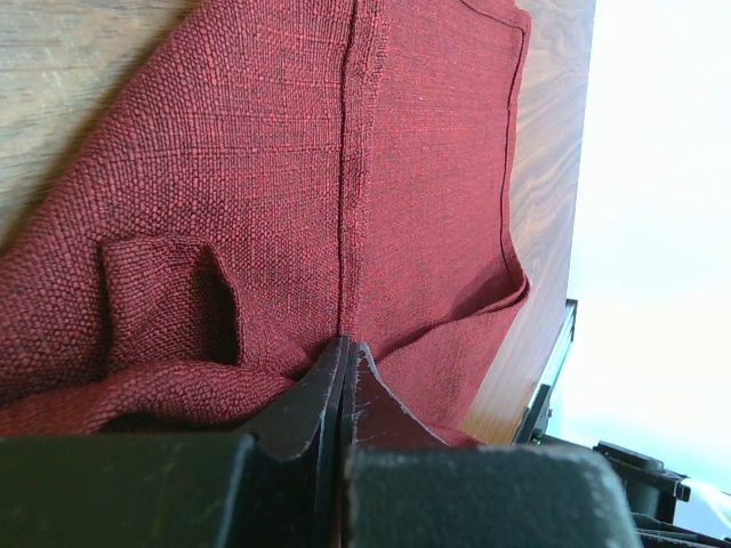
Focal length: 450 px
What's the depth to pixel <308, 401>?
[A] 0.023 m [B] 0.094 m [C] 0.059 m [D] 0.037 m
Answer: B
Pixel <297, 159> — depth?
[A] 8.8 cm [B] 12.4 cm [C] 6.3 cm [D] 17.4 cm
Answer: B
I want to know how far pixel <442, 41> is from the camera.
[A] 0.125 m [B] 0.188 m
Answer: B
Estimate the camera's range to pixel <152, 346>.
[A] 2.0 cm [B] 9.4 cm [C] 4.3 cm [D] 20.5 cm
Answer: B
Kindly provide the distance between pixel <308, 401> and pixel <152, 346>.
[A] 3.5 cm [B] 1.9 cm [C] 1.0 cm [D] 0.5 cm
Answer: A
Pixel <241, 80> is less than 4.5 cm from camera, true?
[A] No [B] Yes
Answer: A
